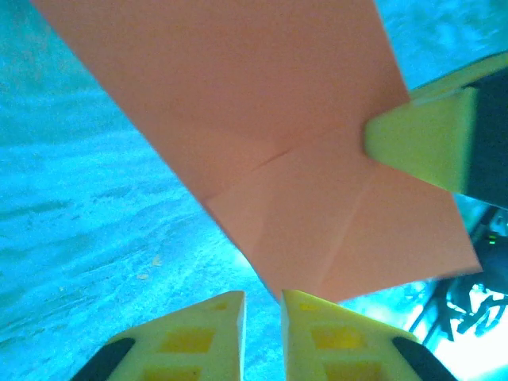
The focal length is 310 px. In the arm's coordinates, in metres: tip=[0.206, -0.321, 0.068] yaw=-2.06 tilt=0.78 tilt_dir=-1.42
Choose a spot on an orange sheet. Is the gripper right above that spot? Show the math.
Orange sheet: at (252, 94)
Going straight down, the gripper lands at: (185, 270)
Offset right in the picture ≈ 0.017 m
Offset up in the picture ≈ 0.072 m
Picture right, in the arm's axes = (cos(yaw), sin(yaw)) = (cos(-2.06), sin(-2.06)) = (-0.470, -0.883)
Picture up, in the arm's axes = (-sin(yaw), cos(yaw)) = (0.883, -0.470)
Move = offset right × picture right + offset up × picture up = 0.017 × (-0.470, -0.883) + 0.072 × (0.883, -0.470) = (0.056, -0.049) m
New position = tip + move = (0.206, -0.321) + (0.056, -0.049) = (0.262, -0.370) m
Distance to move = √(0.056² + (-0.049)²) = 0.074 m
Lined up (within 0.02 m)? 0.074 ≥ 0.02, so no
